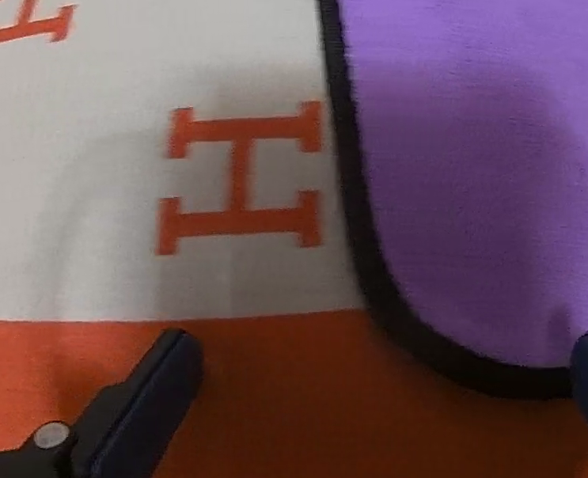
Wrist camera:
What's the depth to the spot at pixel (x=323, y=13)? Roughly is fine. Approximately 15 cm
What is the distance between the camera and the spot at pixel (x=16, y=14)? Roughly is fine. Approximately 15 cm
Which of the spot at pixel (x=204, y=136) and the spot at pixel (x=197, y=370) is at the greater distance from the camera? The spot at pixel (x=204, y=136)
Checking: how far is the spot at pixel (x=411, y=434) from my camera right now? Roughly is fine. Approximately 12 cm
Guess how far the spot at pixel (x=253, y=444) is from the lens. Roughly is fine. Approximately 12 cm
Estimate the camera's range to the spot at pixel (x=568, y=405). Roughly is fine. Approximately 12 cm
